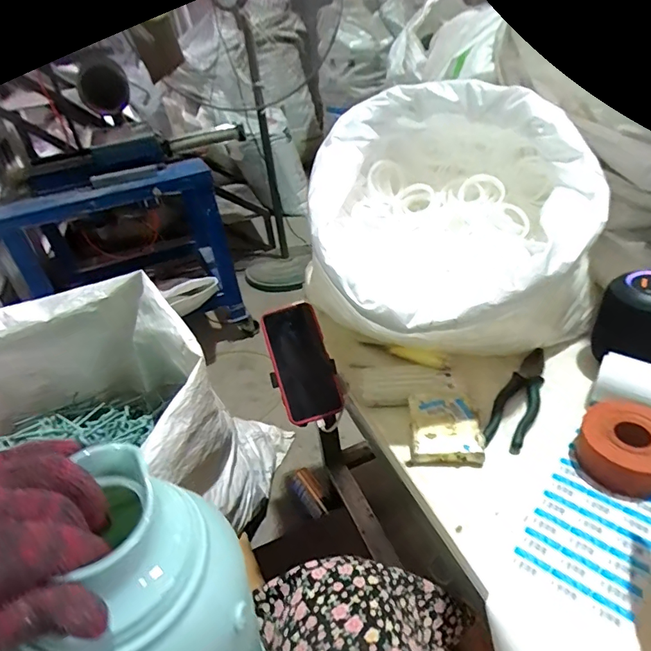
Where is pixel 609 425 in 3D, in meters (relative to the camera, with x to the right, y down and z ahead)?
(0.322, 0.113, 0.521)

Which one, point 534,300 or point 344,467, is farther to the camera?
point 344,467

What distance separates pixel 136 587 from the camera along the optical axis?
243 millimetres

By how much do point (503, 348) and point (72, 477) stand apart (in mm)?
564

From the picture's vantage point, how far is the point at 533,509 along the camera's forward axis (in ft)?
1.644

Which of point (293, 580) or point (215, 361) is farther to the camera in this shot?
point (215, 361)

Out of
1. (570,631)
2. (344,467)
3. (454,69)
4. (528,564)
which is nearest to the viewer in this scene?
(570,631)

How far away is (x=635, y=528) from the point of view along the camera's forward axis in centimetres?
47.4

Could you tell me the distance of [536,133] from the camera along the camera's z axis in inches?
23.61

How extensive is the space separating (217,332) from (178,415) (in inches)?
48.81

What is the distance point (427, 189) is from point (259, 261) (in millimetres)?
1734

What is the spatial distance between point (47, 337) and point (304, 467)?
731 mm

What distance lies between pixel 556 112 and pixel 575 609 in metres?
0.557

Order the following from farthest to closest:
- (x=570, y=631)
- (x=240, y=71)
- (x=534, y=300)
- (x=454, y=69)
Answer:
(x=240, y=71) → (x=454, y=69) → (x=534, y=300) → (x=570, y=631)

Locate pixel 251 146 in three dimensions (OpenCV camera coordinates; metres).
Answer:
(-0.334, -0.804, 2.070)

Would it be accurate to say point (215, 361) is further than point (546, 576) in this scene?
Yes

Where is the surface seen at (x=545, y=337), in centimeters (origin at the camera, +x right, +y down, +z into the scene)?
(31.5, 1.7, 65.8)

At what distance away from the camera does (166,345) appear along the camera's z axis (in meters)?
0.881

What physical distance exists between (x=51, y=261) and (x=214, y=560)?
8.867 ft

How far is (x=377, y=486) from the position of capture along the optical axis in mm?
1124

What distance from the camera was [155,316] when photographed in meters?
0.880

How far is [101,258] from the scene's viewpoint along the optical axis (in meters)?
2.352

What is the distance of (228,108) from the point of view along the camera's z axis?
2311 mm
